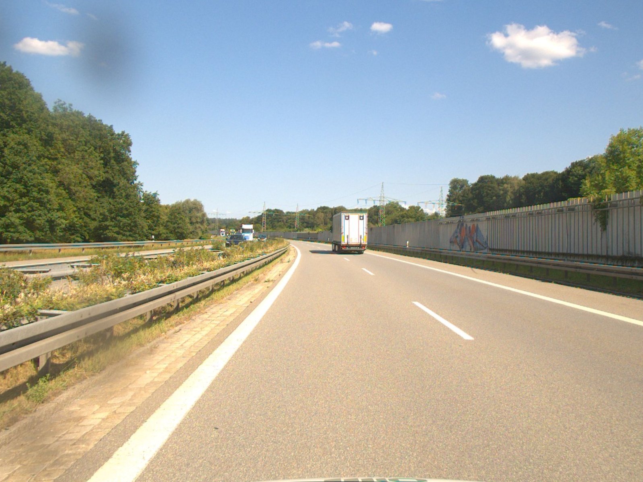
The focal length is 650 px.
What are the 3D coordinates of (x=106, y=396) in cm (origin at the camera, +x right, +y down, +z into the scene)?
(-216, 149, 659)

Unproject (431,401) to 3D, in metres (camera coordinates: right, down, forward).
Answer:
(1.03, 1.43, 6.08)

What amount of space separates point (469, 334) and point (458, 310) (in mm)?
3635

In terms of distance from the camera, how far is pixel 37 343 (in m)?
5.61

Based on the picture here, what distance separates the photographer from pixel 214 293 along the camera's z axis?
15.8 metres

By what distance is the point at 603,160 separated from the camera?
2934 cm

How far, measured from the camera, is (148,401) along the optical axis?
6110 mm

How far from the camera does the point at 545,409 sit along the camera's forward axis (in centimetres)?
584

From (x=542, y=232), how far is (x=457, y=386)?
26594 millimetres

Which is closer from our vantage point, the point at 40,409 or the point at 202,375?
the point at 40,409

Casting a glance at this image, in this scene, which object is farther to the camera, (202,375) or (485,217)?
(485,217)

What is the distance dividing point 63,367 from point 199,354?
6.06 feet

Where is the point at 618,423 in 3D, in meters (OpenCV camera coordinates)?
(2.54, 1.49, 5.47)

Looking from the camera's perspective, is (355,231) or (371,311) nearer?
(371,311)

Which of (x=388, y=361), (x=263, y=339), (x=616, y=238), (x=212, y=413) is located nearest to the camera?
(x=212, y=413)

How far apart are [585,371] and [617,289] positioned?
1280 cm

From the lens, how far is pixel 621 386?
6.66 m

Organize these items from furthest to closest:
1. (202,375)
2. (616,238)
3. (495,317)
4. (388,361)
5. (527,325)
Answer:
(616,238) → (495,317) → (527,325) → (388,361) → (202,375)

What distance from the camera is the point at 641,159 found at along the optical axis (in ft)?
97.4

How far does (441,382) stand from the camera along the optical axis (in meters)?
6.92

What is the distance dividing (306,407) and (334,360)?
2.22m

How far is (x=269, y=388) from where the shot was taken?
6699 millimetres

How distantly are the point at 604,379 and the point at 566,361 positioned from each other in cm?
104
